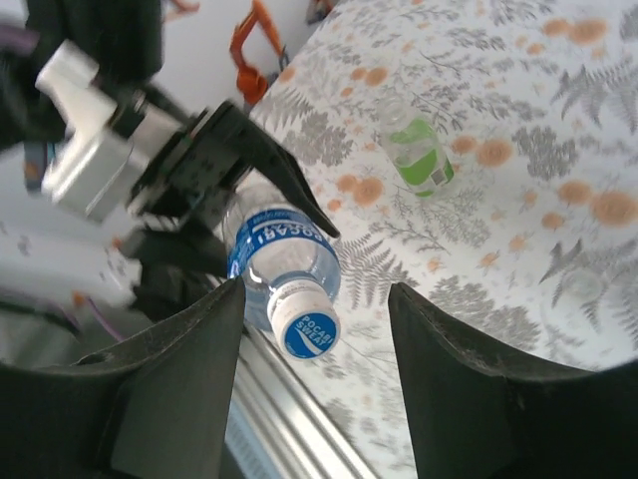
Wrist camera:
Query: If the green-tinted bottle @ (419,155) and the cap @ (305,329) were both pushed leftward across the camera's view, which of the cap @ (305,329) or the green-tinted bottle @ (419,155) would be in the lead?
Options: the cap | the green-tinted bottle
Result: the cap
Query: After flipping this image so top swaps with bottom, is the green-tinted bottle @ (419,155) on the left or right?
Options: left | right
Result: right
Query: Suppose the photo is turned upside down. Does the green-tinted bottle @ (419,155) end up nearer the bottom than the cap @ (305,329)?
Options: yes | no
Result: yes
